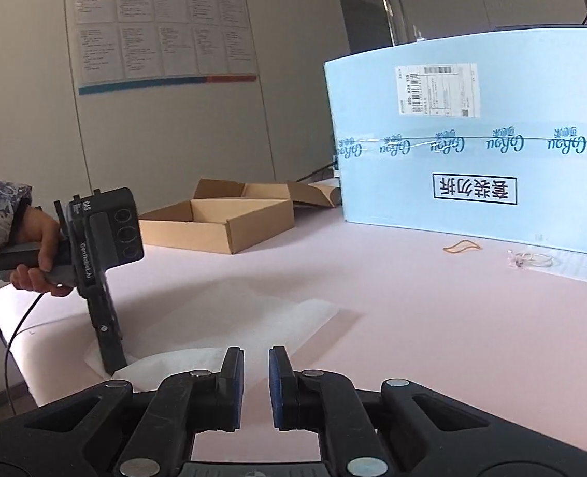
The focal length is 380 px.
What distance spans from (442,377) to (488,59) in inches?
15.92

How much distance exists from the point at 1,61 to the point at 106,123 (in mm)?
610

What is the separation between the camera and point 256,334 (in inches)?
12.74

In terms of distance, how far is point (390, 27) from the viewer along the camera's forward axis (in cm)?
375.2

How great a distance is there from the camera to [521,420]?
0.585ft

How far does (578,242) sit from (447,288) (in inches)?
8.72

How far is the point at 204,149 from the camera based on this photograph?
206.4 cm

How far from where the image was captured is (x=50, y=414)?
0.062m

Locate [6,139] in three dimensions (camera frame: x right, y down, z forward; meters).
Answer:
(-1.184, -0.446, 1.257)

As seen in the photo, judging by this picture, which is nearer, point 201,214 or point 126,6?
point 201,214

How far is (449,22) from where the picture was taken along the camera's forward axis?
3531mm

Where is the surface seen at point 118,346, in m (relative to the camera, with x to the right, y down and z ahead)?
(-0.139, 0.086, 0.278)

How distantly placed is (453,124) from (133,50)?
174.2 centimetres

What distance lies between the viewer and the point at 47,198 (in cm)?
143.1

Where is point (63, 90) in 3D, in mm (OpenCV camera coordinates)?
(-1009, -693, 1430)

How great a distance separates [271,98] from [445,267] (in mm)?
2236

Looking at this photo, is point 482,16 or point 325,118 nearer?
point 325,118

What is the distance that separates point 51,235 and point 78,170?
4.711 feet

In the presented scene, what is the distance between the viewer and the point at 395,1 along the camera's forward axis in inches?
146.95

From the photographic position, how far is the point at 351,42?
3.154 metres

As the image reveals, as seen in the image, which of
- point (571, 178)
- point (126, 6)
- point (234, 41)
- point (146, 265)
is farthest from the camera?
point (234, 41)

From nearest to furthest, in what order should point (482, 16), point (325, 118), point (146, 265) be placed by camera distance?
point (146, 265) < point (325, 118) < point (482, 16)

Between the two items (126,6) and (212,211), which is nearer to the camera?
(212,211)
